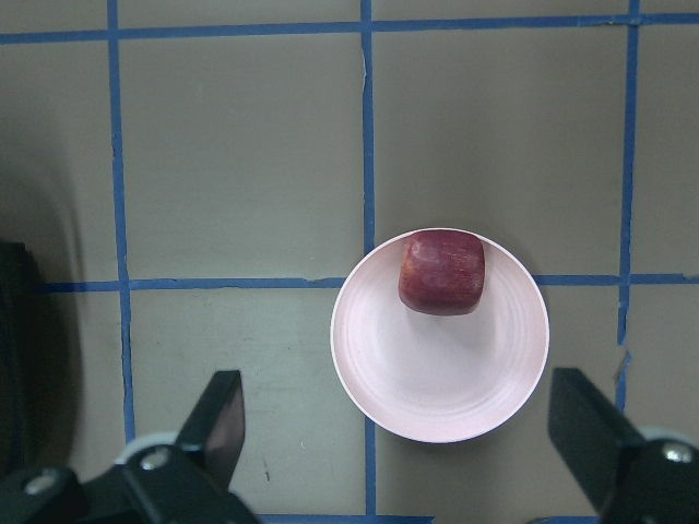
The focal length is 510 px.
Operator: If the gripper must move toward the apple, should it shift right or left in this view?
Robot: Right.
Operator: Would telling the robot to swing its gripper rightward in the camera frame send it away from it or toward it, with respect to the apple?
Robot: Toward it.
